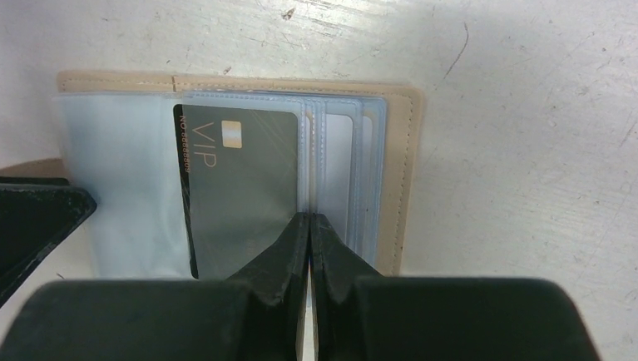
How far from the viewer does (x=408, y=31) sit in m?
0.131

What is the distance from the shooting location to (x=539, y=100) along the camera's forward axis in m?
0.132

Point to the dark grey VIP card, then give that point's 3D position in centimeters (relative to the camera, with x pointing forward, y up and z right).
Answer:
(240, 185), at (15.9, -0.2, -3.4)

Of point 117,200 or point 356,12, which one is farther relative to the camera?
point 117,200

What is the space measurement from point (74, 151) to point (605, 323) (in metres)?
0.256

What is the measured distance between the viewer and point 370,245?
0.533 feet

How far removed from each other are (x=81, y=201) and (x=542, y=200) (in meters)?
0.199

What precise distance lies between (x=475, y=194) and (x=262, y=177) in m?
0.089

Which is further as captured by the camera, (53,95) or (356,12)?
(53,95)

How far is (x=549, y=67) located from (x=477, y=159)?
0.040m

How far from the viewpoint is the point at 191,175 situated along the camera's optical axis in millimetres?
162

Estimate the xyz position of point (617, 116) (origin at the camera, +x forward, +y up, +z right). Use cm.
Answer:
(13.0, 2.3, 10.8)

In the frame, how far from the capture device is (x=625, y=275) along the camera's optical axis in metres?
0.150

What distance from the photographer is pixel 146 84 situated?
155 mm

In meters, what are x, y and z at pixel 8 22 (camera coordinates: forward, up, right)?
(0.156, 0.070, -0.138)

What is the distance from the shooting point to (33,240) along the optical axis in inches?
5.55

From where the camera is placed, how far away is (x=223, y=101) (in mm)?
149

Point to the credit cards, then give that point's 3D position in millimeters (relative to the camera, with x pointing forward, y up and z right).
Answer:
(340, 164), at (149, 7, 9)
